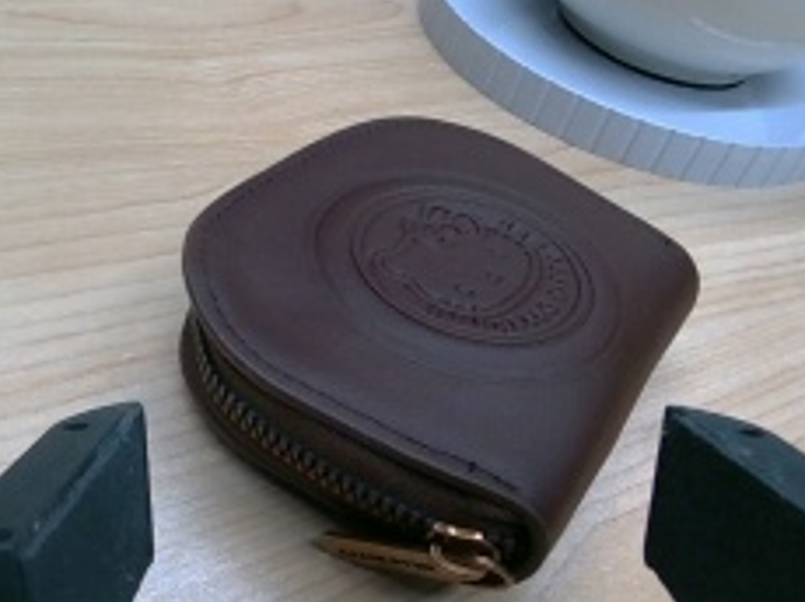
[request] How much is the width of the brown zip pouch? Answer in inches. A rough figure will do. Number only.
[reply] 3
